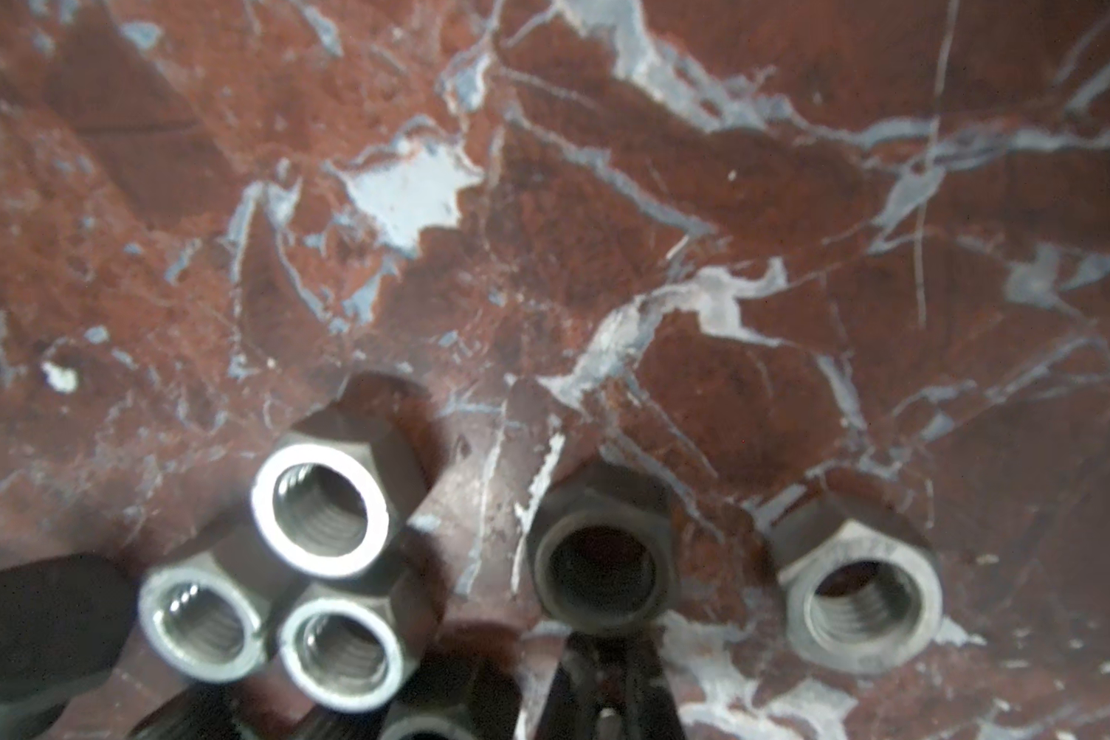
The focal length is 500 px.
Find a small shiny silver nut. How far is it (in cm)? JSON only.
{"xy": [859, 580], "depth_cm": 9.0}
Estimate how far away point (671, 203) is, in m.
0.08
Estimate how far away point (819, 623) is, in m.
0.08
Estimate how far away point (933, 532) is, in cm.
8.8
